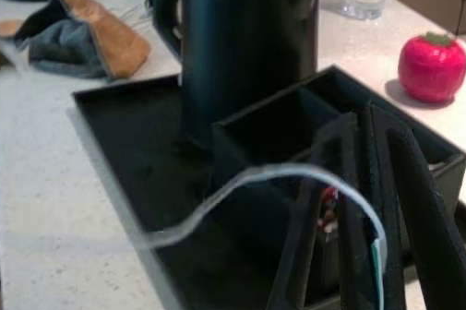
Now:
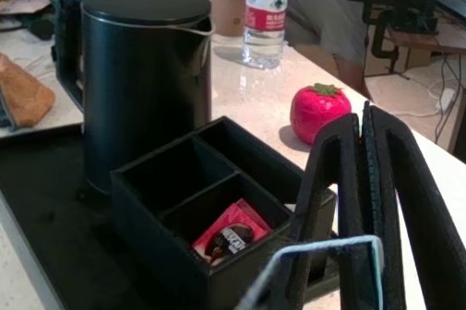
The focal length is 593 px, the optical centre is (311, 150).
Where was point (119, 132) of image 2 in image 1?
[220, 82]
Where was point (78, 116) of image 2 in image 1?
[175, 67]
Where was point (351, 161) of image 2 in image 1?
on the gripper
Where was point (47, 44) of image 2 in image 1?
out of view
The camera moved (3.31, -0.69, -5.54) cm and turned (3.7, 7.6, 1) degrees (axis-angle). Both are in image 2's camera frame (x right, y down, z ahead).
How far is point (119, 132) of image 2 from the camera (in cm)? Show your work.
In image 1: (220, 82)
Lens distortion: small
Without the rotation = (220, 82) rotated by (-3.7, -7.6, -1) degrees = (137, 122)
Shift in x = 137 - 119 = 18 px
Pixels from centre = 137 - 311 = -174 px
Depth = (focal length * move right - pixels from centre * move ahead) / shift = (593 * 3.31 - (-174) * (-5.54)) / 18 = (1962.83 - 963.96) / 18 = 998.87 / 18 = 55.5 cm
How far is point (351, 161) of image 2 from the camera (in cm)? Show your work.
In image 1: it moves with the camera, so can't triangulate
Depth ≈ 10.7 cm
